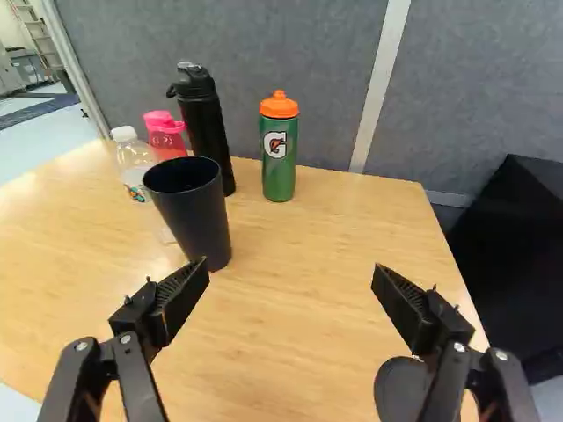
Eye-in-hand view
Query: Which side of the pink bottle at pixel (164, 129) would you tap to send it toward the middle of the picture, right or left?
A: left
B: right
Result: A
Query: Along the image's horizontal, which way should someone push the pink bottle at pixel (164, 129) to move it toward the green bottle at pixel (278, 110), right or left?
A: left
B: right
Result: B
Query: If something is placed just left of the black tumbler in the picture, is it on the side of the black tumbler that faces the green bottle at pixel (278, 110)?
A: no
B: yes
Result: A
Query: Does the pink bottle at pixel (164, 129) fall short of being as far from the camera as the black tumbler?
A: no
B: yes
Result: A
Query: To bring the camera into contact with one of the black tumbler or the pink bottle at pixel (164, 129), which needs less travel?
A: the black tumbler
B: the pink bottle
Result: A
